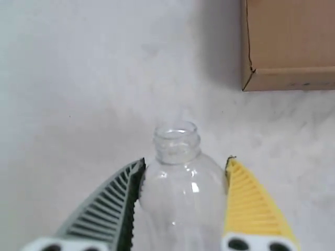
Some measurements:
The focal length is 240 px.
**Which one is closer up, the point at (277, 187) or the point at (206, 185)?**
The point at (206, 185)

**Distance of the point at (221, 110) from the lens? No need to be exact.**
8in

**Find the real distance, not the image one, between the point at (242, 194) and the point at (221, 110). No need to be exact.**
5in

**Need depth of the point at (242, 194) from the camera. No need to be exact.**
4in

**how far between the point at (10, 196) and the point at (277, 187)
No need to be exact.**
10in

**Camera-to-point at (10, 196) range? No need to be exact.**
9in

